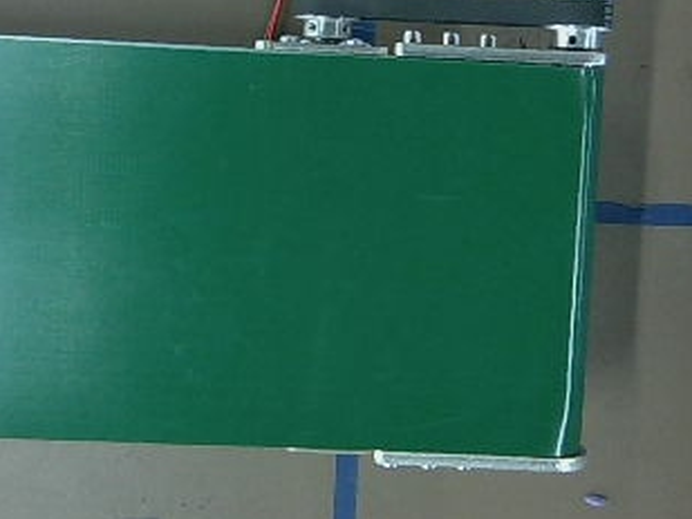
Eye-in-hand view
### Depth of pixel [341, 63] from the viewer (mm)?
It's about 377 mm away.

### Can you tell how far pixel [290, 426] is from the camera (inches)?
The camera is 15.8 in from pixel [290, 426].

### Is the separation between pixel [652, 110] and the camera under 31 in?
Yes

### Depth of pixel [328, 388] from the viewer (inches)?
15.7 in from the camera.

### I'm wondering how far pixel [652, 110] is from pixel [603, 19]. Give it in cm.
Close to 8.7 cm.

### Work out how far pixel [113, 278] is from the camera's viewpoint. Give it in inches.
15.5 in.

